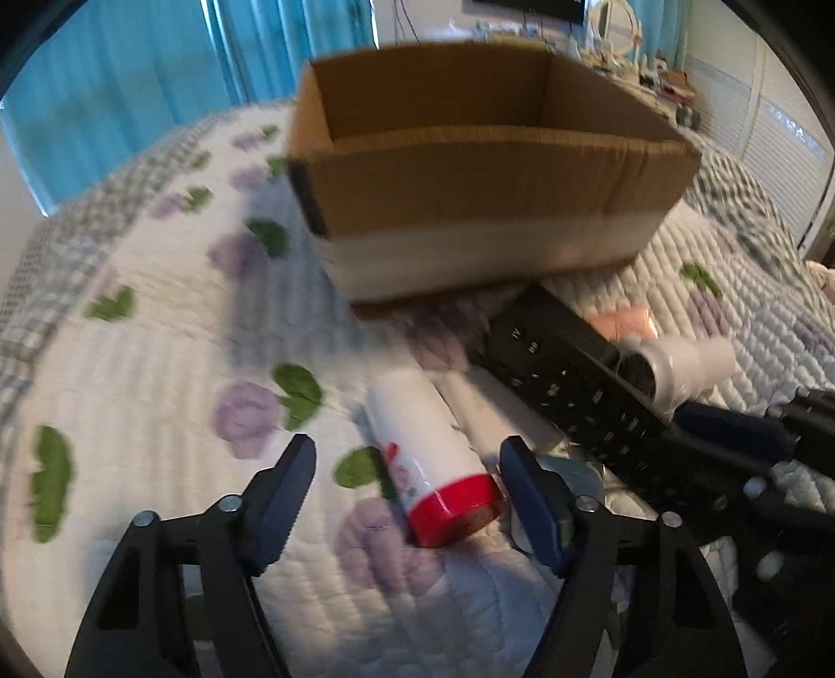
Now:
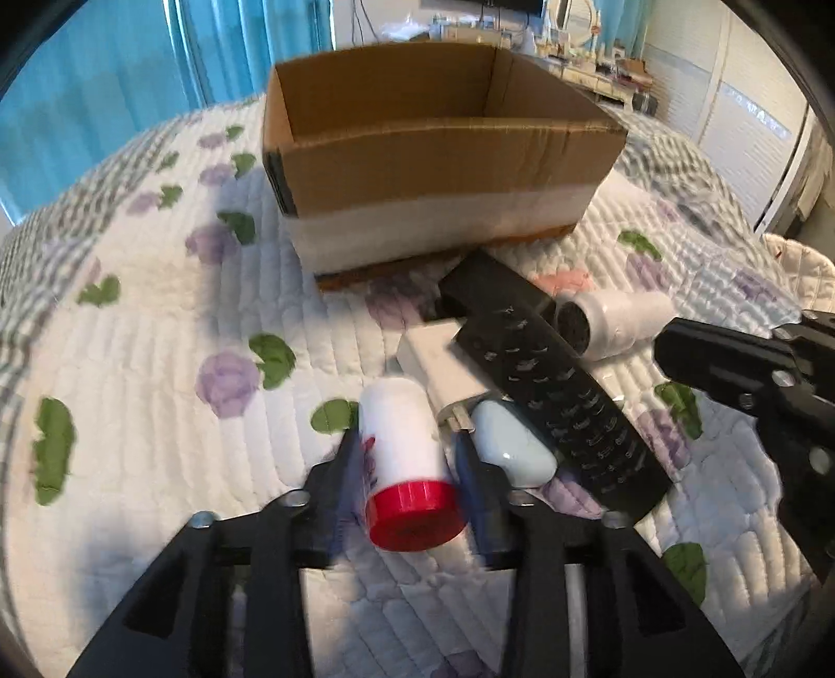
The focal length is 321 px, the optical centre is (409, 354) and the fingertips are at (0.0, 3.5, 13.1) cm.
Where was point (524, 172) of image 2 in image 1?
[589, 196]
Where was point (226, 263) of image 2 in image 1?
[252, 279]
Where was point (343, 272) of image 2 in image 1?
[380, 301]
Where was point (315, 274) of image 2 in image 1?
[349, 301]
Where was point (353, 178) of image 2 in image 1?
[396, 192]
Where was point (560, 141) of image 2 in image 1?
[634, 162]
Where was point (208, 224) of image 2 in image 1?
[235, 233]
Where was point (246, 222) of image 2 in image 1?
[278, 233]
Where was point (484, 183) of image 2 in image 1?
[542, 206]
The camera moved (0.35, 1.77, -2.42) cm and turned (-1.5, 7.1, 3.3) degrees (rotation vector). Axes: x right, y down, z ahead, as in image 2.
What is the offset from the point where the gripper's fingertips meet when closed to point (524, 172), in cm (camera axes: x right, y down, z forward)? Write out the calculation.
In image 1: (589, 196)
Lens distortion: too large to triangulate
Estimated depth ≈ 14.4 cm
Right of the camera ≈ 6.2 cm
Down from the camera ≈ -9.7 cm
From the fingertips = (right, down, depth) − fingertips = (6.2, -9.7, 14.4) − (0.0, 3.5, 13.1) = (6.2, -13.2, 1.3) cm
Would the fingertips close on that exact spot? no
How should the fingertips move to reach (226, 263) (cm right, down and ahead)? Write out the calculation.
In image 1: (252, 279)
Lens distortion: too large to triangulate
Estimated depth ≈ 19.4 cm
Right of the camera ≈ -12.9 cm
Down from the camera ≈ -6.4 cm
From the fingertips = (right, down, depth) − fingertips = (-12.9, -6.4, 19.4) − (0.0, 3.5, 13.1) = (-12.9, -9.9, 6.3) cm
Would the fingertips close on that exact spot? no
